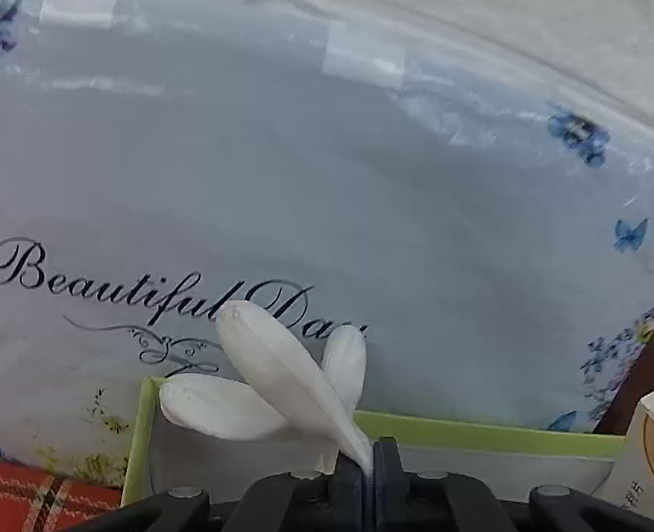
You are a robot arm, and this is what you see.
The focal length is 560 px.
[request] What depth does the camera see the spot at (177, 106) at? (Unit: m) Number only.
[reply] 0.191
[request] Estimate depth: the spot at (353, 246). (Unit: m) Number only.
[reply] 0.223
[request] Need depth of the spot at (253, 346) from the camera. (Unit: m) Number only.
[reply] 0.143
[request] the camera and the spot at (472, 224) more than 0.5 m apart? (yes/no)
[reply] no
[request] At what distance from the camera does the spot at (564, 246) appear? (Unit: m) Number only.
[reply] 0.227
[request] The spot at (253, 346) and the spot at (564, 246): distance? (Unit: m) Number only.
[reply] 0.152
